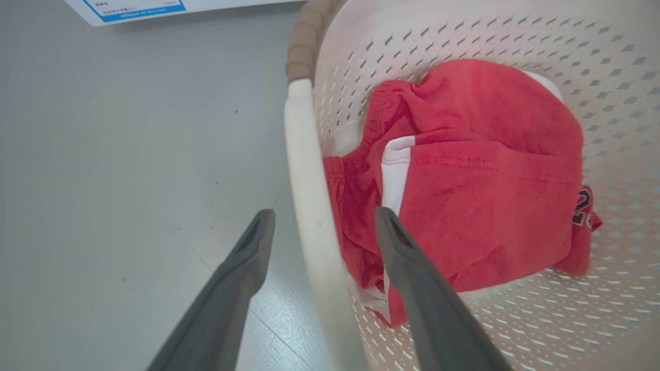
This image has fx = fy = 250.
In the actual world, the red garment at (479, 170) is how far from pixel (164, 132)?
24.8cm
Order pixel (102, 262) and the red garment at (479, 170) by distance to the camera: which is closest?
the red garment at (479, 170)
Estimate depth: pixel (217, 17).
22.7cm
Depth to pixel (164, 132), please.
21.6cm
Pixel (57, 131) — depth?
20.6cm
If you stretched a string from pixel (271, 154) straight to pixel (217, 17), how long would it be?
13.7cm
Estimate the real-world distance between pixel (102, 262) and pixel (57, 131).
12.0cm
